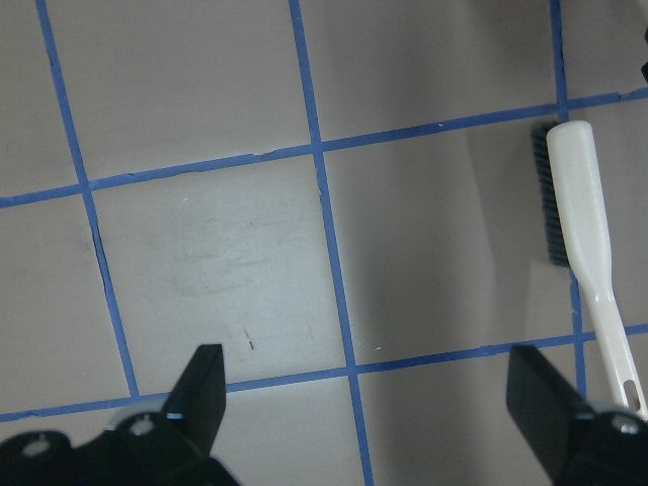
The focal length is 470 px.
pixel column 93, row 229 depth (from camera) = 48.3cm
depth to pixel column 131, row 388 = 51.3cm
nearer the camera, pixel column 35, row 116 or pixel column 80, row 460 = Pixel column 80, row 460
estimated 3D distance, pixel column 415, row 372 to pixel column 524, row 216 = 19.7cm
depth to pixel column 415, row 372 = 50.4cm
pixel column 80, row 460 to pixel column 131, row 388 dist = 46.3cm
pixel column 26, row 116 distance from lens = 46.5cm
